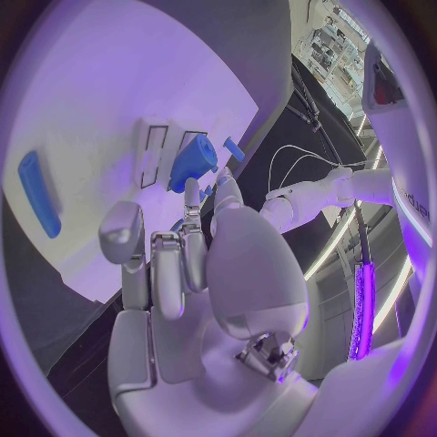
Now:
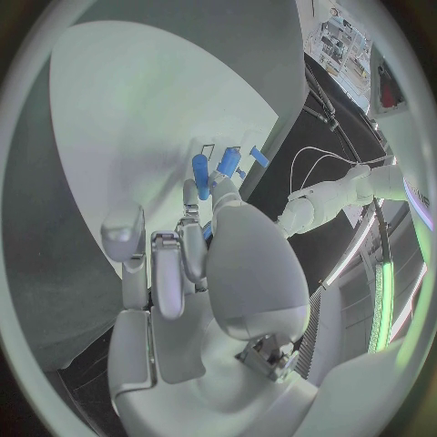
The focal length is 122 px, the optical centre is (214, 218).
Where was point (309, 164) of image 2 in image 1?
[288, 163]
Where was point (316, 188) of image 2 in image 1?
[295, 187]
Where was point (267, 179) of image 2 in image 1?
[245, 176]
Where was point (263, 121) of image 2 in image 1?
[240, 110]
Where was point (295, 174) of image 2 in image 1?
[274, 172]
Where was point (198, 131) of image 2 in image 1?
[147, 110]
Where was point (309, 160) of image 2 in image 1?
[290, 159]
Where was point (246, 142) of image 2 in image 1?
[217, 130]
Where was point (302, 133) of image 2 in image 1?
[283, 131]
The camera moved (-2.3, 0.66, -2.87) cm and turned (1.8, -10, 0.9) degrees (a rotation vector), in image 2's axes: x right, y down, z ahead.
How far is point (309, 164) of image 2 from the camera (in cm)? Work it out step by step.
Match in image 1: (288, 163)
Lens distortion: too large to triangulate
Depth by eye ≈ 56.3 cm
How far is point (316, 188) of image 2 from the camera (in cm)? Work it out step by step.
Match in image 1: (295, 187)
Lens distortion: too large to triangulate
Depth by eye ≈ 31.1 cm
